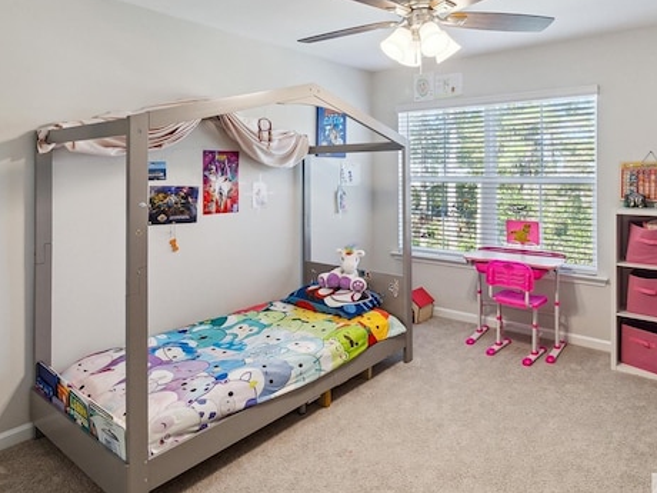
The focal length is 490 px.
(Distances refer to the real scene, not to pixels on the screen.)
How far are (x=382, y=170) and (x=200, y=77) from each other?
2211mm

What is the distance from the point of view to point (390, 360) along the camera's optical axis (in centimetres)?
372

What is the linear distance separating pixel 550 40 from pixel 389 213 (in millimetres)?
2099

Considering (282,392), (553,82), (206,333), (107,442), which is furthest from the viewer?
(553,82)

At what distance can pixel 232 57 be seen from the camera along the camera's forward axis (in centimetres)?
352

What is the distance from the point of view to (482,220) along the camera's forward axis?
4.44m

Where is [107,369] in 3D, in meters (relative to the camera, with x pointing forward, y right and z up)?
(2.59, -1.14, -0.64)

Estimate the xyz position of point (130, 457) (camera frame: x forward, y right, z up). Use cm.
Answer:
(200, -79, -84)

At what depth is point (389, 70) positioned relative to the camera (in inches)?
188

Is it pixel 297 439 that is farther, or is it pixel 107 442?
pixel 297 439

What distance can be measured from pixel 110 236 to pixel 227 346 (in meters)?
0.96

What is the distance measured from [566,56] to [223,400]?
140 inches

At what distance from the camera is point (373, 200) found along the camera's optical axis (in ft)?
16.6

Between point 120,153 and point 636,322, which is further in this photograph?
point 636,322

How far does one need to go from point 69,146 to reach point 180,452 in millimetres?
1616

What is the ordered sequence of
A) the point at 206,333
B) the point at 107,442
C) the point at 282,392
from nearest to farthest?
the point at 107,442 → the point at 282,392 → the point at 206,333

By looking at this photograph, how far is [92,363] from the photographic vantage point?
269 centimetres

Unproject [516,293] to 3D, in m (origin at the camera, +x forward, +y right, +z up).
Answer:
(4.00, 1.55, -0.39)

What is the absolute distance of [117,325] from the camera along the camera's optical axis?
303 cm

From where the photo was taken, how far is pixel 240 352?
113 inches

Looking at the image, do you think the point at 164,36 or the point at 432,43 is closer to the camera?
the point at 432,43

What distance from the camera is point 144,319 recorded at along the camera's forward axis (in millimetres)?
2003

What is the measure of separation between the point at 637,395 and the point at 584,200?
1.54m
